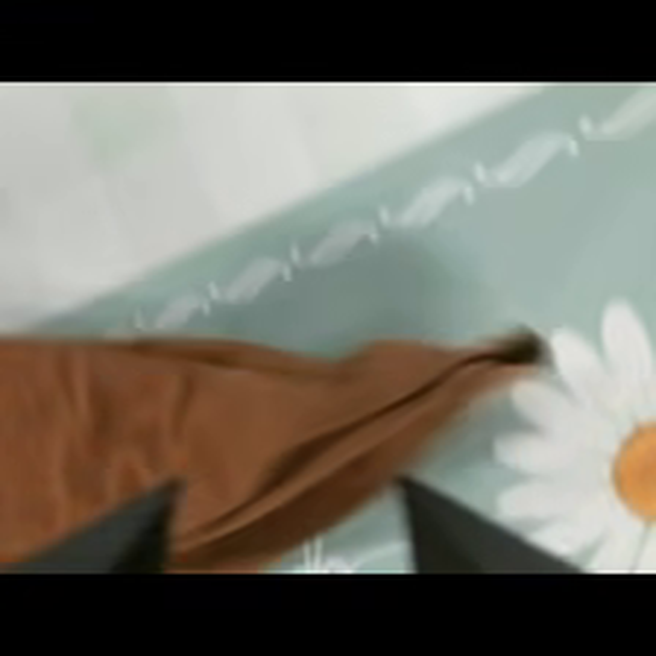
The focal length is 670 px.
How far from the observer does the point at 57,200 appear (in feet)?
0.924

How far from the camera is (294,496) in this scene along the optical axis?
0.283 metres

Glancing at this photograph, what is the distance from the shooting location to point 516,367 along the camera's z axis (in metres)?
0.253

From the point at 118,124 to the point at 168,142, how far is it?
22 millimetres

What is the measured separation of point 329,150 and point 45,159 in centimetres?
11.9

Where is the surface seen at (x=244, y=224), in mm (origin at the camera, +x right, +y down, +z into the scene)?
(-16, -56, 267)

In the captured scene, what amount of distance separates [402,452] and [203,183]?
0.134 m

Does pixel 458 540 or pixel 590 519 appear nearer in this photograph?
pixel 458 540

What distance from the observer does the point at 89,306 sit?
290 mm

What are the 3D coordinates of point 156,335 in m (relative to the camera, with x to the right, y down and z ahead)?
(-0.055, -0.012, 0.286)

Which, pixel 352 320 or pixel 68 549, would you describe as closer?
pixel 68 549

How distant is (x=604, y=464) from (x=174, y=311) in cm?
18.0

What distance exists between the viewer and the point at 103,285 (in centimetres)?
28.6

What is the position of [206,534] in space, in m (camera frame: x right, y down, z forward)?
(-0.034, 0.074, 0.293)

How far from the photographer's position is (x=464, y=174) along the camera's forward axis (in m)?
0.245

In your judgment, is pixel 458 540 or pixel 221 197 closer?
pixel 458 540

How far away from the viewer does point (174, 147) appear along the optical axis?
26.6 centimetres

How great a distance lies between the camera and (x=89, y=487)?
309 mm

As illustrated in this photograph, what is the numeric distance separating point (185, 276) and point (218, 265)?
0.015 meters

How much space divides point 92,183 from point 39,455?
0.415 feet

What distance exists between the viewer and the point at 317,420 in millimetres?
271
